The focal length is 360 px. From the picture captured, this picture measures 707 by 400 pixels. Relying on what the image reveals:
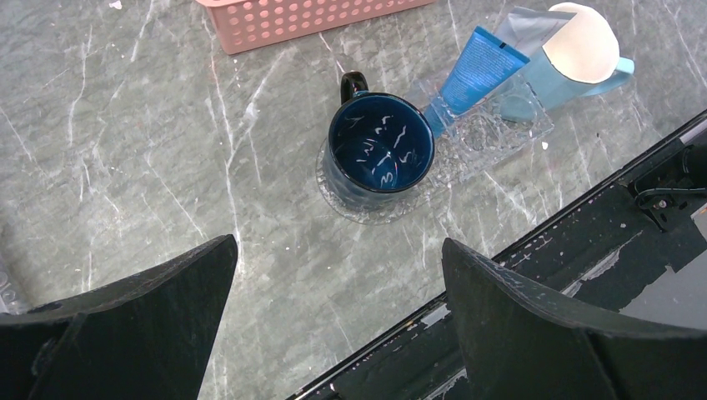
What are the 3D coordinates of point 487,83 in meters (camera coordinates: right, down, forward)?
(0.108, -0.095, 0.287)

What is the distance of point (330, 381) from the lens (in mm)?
329

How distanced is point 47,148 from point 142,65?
11.9cm

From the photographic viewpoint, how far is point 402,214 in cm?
37.7

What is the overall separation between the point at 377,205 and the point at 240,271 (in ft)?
0.47

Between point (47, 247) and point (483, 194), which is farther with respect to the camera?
point (483, 194)

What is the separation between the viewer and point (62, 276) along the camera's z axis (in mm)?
311

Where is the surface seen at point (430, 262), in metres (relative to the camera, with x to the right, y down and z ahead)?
(0.081, 0.062, 0.372)

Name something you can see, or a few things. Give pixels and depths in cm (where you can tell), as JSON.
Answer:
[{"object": "dark blue mug", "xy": [378, 155], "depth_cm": 37.3}, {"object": "clear tray", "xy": [492, 137]}, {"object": "light blue mug", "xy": [575, 50], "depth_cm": 35.9}, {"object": "blue toothpaste", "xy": [472, 67], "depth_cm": 28.1}]

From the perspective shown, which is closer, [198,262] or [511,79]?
[198,262]

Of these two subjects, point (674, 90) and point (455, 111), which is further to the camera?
point (674, 90)

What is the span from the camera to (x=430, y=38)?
0.44 meters

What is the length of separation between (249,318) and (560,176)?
379mm

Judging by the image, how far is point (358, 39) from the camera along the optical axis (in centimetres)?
41.8

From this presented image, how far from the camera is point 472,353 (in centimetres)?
11.1

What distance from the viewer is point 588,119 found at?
1.475ft

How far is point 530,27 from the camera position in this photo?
0.872 ft

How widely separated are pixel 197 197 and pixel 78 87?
0.534 ft
